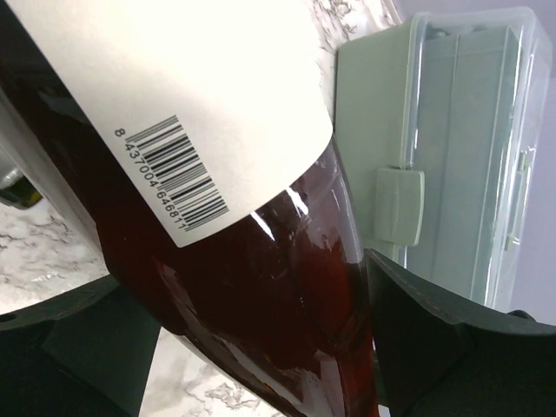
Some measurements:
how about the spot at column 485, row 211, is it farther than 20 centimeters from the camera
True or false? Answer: True
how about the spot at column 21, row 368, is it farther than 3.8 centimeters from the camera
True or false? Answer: True
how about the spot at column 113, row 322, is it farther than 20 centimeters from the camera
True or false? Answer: False
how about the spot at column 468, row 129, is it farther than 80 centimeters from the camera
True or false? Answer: False
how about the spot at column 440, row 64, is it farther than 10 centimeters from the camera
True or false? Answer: True
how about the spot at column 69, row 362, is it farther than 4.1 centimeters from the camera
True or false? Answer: True
